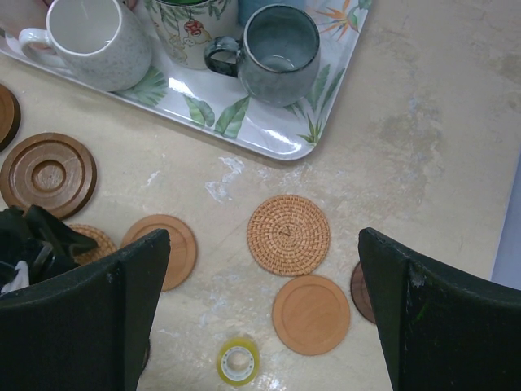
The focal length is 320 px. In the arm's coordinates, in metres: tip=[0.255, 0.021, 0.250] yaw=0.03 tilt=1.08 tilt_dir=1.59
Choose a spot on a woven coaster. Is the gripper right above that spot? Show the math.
Woven coaster: at (288, 228)
Going straight down, the gripper lands at: (259, 250)
Error right in the picture ~ 0.035 m
Error up in the picture ~ 0.027 m
Picture right, in the arm's axes = (cos(yaw), sin(yaw)) = (cos(0.03), sin(0.03)) = (1.000, 0.030)
Picture up, in the arm's axes = (-sin(yaw), cos(yaw)) = (-0.030, 1.000)
Move = error right * picture right + error up * picture up = 0.035 * (1.000, 0.030) + 0.027 * (-0.030, 1.000) = (0.034, 0.028) m
Target = tip + move = (0.255, 0.021) + (0.034, 0.028) = (0.289, 0.049) m
Distance to move = sqrt(0.034**2 + 0.028**2) = 0.044 m
Lined up (within 0.02 m)? 0.044 >= 0.02, so no
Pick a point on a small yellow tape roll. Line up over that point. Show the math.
Small yellow tape roll: at (236, 378)
Going straight down, the gripper lands at: (259, 250)
Error right in the picture ~ -0.025 m
Error up in the picture ~ -0.139 m
Picture right, in the arm's axes = (cos(yaw), sin(yaw)) = (cos(0.03), sin(0.03)) = (1.000, 0.030)
Picture up, in the arm's axes = (-sin(yaw), cos(yaw)) = (-0.030, 1.000)
Move = error right * picture right + error up * picture up = -0.025 * (1.000, 0.030) + (-0.139) * (-0.030, 1.000) = (-0.021, -0.140) m
Target = tip + move = (0.255, 0.021) + (-0.021, -0.140) = (0.234, -0.119) m
Distance to move = sqrt((-0.021)**2 + (-0.140)**2) = 0.142 m
Lined up before moving (within 0.02 m)? 0.142 >= 0.02, so no
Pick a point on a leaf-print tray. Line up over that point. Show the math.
Leaf-print tray: at (207, 101)
Going straight down, the gripper lands at: (259, 250)
Error right in the picture ~ -0.067 m
Error up in the picture ~ 0.188 m
Picture right, in the arm's axes = (cos(yaw), sin(yaw)) = (cos(0.03), sin(0.03)) = (1.000, 0.030)
Picture up, in the arm's axes = (-sin(yaw), cos(yaw)) = (-0.030, 1.000)
Move = error right * picture right + error up * picture up = -0.067 * (1.000, 0.030) + 0.188 * (-0.030, 1.000) = (-0.073, 0.186) m
Target = tip + move = (0.255, 0.021) + (-0.073, 0.186) = (0.182, 0.207) m
Distance to move = sqrt((-0.073)**2 + 0.186**2) = 0.200 m
Lined up before moving (within 0.02 m)? 0.200 >= 0.02, so no
